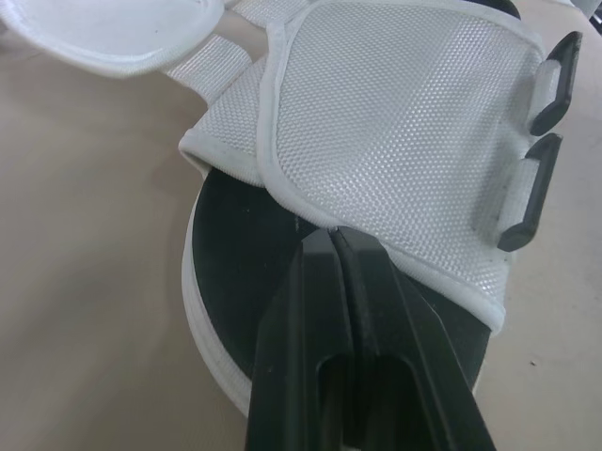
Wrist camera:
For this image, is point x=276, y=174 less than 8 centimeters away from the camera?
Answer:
No.
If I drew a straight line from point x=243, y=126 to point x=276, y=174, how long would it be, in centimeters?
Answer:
2.2 centimeters.
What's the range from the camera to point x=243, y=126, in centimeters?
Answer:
11.5 centimeters.
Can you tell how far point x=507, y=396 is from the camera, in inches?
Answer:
3.9 inches.
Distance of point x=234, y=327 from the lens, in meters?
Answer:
0.092 meters.
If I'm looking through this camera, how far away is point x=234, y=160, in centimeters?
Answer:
10.9 centimeters.
